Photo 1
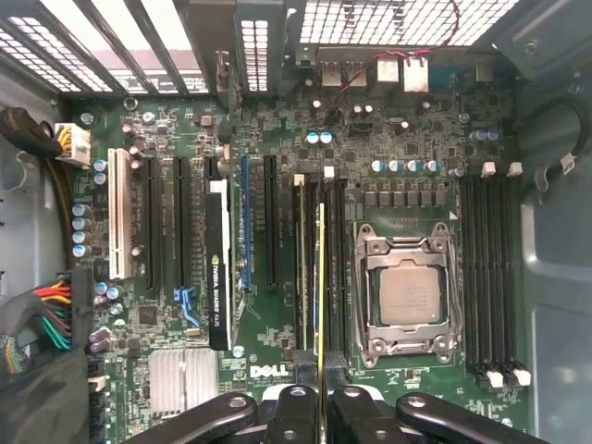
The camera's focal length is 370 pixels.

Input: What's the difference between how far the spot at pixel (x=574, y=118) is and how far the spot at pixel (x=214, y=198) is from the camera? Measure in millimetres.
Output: Close to 37 mm.
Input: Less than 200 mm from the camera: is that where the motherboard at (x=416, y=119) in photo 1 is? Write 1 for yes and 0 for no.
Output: 0
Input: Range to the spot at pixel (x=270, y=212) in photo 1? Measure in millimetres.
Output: Around 251 mm.
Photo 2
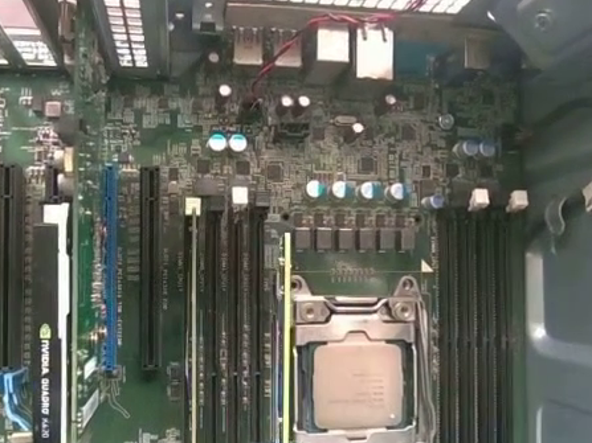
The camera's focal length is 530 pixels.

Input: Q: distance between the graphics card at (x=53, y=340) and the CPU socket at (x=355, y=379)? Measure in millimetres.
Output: I'd say 139 mm.
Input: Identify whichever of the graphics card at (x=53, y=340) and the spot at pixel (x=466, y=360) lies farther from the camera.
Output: The spot at pixel (x=466, y=360) is the more distant one.
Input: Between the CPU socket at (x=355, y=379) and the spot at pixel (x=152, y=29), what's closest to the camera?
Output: That's the spot at pixel (x=152, y=29).
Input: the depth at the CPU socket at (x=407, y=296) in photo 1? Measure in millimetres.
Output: The CPU socket at (x=407, y=296) in photo 1 sits about 258 mm away.
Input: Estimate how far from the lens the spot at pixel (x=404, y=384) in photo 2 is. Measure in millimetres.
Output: Looks like 250 mm.
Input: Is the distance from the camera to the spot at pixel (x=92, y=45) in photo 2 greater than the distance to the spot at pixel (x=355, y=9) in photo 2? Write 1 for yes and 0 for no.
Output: 0
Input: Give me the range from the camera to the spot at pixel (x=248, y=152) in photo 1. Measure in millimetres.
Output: Roughly 259 mm.
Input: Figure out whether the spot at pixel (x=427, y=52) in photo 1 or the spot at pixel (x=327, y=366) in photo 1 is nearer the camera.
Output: The spot at pixel (x=327, y=366) in photo 1 sits closer.
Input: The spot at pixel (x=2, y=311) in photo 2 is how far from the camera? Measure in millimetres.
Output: It's about 213 mm away.
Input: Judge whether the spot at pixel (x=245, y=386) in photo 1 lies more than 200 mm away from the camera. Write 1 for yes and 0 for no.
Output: 1
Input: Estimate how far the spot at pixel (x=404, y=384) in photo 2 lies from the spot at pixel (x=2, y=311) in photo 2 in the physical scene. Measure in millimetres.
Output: About 186 mm.
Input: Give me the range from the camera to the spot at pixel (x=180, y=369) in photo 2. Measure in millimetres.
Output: Maybe 232 mm.
